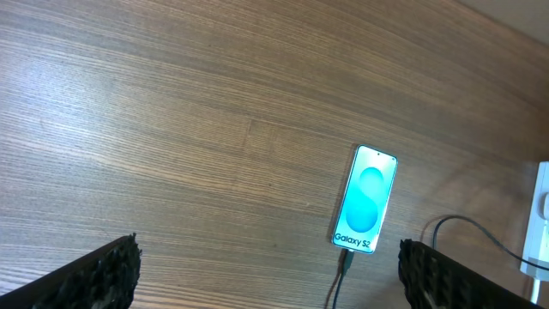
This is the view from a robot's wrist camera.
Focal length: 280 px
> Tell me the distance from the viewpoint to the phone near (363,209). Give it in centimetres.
The camera is 39 cm from the phone near (363,209).
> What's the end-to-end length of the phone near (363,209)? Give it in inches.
I'd guess 6 in.
